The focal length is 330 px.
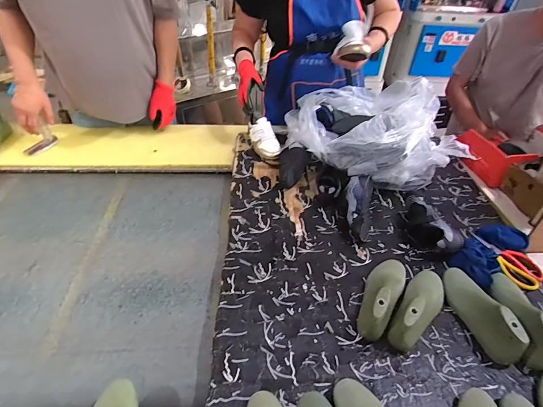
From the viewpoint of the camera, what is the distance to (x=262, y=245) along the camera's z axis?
2.773ft

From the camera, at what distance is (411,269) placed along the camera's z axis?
820mm

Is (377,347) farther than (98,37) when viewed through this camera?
No

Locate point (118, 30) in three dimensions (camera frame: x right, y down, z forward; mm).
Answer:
(-474, -534, 1024)

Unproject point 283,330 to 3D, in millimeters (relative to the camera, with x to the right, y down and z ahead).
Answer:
(24, 261, 681)

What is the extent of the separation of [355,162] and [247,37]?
0.647 metres

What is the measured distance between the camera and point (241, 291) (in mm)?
741

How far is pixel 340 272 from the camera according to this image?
2.607ft

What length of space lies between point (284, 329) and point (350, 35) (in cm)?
84.1

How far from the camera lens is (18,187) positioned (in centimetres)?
103.5

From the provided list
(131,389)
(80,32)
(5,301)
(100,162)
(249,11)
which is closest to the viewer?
(131,389)

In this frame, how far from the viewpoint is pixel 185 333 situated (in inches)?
28.68

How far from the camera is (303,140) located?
1.001 m

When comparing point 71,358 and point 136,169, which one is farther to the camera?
point 136,169

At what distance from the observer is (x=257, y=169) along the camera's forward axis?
1078 mm

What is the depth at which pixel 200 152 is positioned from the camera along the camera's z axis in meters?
1.146

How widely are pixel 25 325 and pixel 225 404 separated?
48.5 centimetres

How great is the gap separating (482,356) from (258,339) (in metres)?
0.453

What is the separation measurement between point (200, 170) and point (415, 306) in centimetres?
78.0

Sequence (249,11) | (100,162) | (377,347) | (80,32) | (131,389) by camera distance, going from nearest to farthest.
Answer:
1. (131,389)
2. (377,347)
3. (80,32)
4. (100,162)
5. (249,11)

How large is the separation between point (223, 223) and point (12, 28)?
2.858 ft

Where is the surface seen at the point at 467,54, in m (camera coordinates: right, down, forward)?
(0.858, -0.654, 1.449)
